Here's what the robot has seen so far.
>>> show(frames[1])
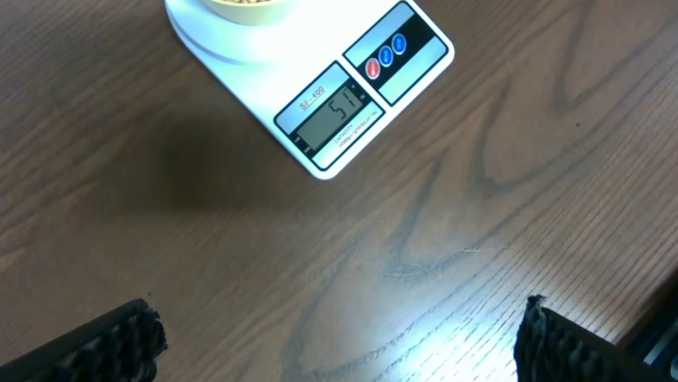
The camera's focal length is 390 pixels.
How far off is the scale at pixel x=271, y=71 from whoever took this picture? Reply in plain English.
The scale at pixel x=271, y=71 sits about 28.9 centimetres away.
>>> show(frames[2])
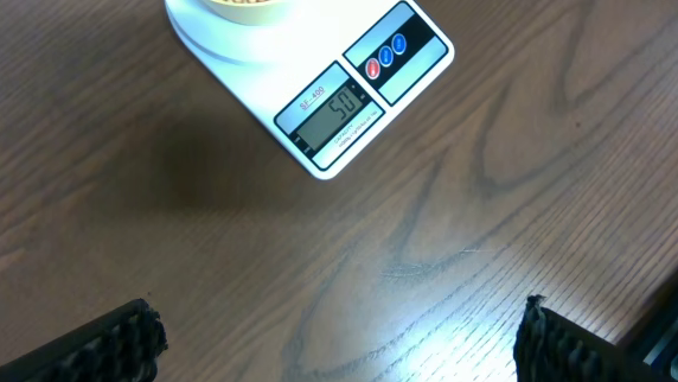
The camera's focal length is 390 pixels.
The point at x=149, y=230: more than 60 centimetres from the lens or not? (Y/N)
N
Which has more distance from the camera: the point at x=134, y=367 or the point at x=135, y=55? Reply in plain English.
The point at x=135, y=55 is deeper.
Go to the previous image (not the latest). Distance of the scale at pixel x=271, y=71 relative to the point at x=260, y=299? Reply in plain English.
The distance is about 17.3 centimetres.
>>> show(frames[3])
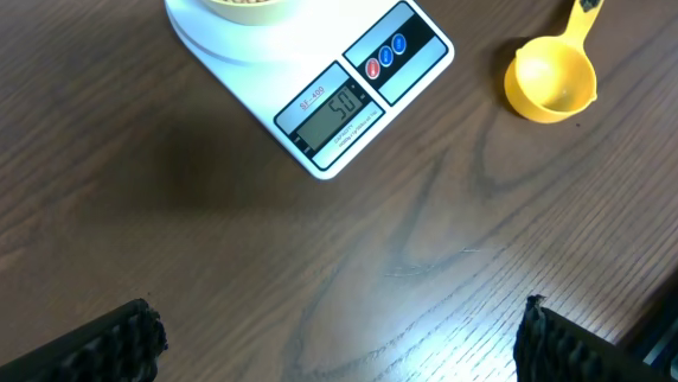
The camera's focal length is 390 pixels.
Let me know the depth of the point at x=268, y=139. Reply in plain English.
Approximately 30.7 centimetres.
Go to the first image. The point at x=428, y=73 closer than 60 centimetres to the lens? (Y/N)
Y
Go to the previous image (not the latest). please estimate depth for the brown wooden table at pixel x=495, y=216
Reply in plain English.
Around 30.3 centimetres.
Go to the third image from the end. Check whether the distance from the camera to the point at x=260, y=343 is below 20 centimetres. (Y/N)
N
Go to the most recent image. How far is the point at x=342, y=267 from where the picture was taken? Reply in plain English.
About 29.6 centimetres from the camera.
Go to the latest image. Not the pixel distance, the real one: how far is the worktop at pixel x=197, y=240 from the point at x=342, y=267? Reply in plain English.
approx 11.4 centimetres
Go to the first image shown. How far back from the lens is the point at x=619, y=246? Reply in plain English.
30.1 centimetres from the camera.
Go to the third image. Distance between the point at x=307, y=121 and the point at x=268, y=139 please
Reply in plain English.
Estimated: 3.9 centimetres.
